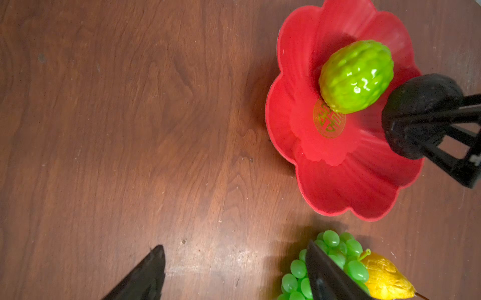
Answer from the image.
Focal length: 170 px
Q: gripper to the gold emblem move?? left right up down fwd back
A: The fingertips need to go 14 centimeters to the right, 2 centimeters up and 17 centimeters forward.
Q: how far ahead of the gripper tips is the red fruit bowl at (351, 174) along its axis
A: Something like 14 centimeters.
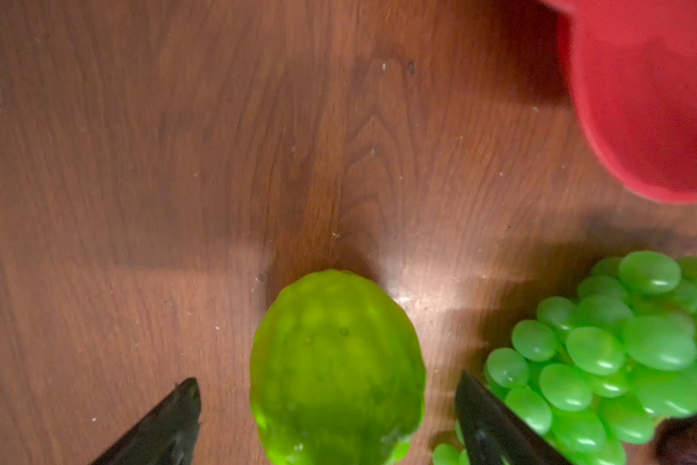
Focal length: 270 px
Q: gripper to the red fruit bowl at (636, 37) move?? left right up down fwd back
A: The fingertips need to go 13 centimeters to the right, 11 centimeters up and 8 centimeters forward.
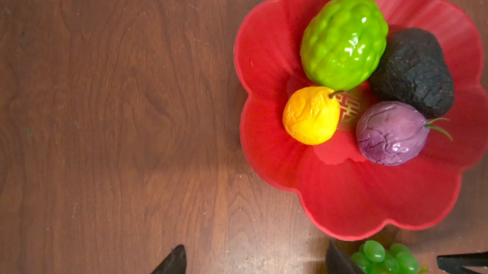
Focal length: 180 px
Q: gripper to the purple fruit move?? left right up down fwd back
A: The fingertips need to go 12 centimeters to the right, 3 centimeters up and 9 centimeters forward.
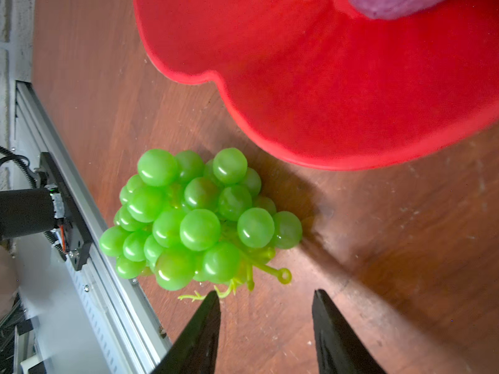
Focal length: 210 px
Q: gripper to the red fruit bowl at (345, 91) move?? left right up down fwd back
A: The fingertips need to go 3 centimeters to the right, 8 centimeters up and 2 centimeters forward.
